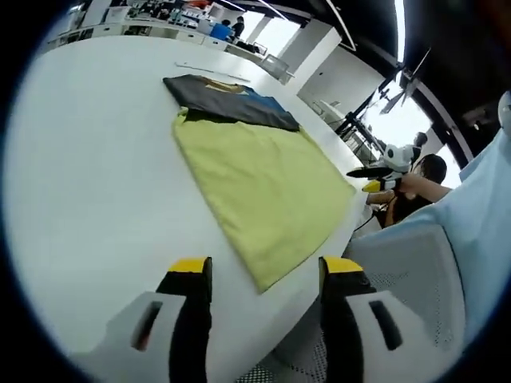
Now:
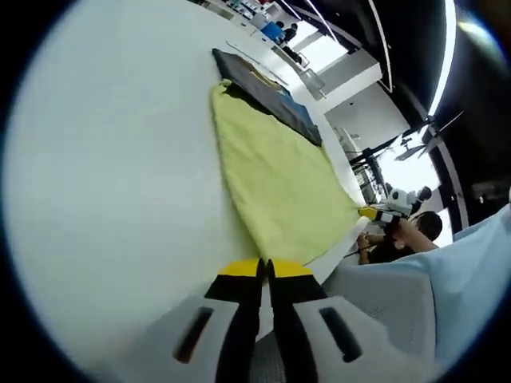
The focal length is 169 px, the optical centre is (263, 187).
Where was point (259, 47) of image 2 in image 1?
[211, 54]
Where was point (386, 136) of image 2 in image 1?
[364, 94]
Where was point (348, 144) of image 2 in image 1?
[331, 114]
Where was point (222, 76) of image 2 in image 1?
[179, 105]
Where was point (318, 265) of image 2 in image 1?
[326, 250]
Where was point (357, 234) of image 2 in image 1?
[363, 202]
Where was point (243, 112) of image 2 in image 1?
[210, 132]
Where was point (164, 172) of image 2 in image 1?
[155, 222]
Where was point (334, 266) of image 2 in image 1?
[345, 245]
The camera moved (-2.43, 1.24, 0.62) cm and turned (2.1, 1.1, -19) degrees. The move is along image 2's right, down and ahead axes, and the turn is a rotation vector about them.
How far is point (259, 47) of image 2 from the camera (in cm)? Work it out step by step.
Same point in image 1: (211, 54)
Lens distortion: too large to triangulate
Estimated depth ≈ 59.2 cm
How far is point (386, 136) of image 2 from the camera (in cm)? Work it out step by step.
Same point in image 1: (364, 94)
Lens distortion: too large to triangulate
Estimated depth ≈ 371.5 cm
